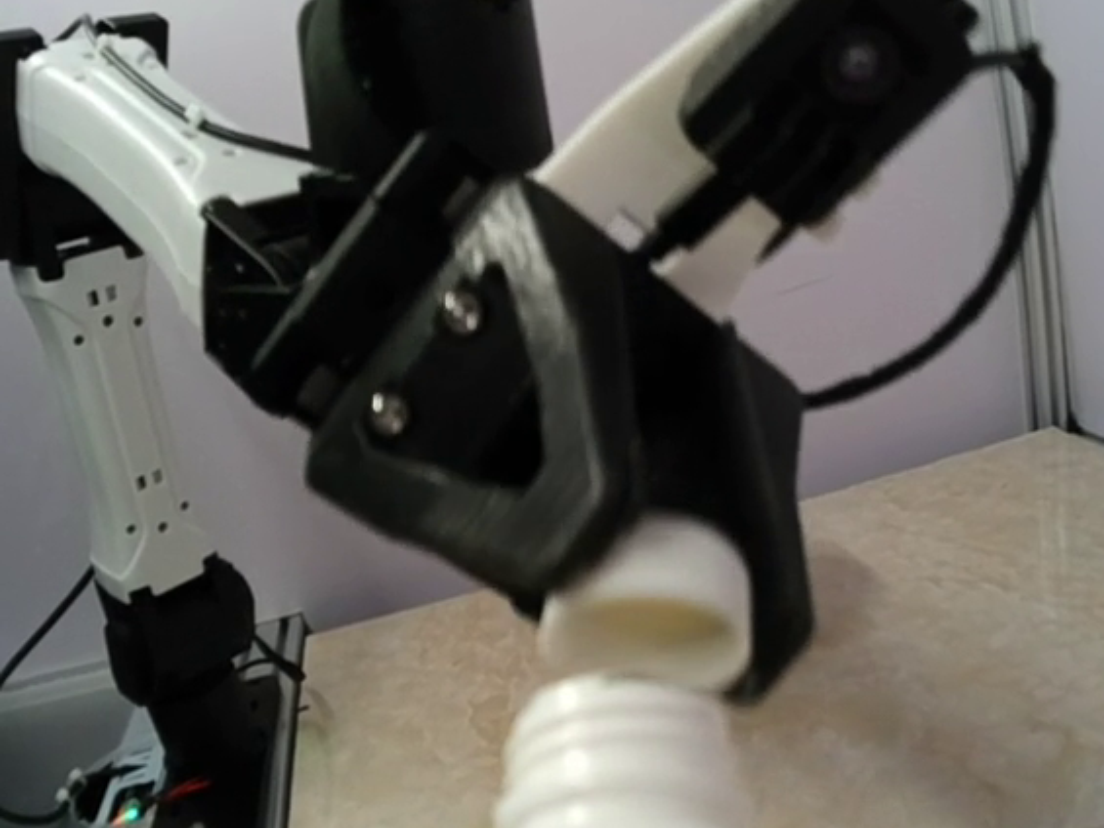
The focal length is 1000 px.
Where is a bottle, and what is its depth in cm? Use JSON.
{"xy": [622, 789], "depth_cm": 8.3}
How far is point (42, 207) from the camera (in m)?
0.43
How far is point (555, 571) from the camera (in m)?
0.12
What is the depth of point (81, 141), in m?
0.37
